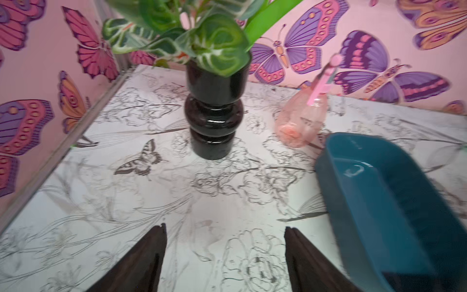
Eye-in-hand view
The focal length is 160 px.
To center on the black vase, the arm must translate left.
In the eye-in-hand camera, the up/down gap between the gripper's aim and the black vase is 30 millimeters up.
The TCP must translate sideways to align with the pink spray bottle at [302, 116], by 148 millimeters right.
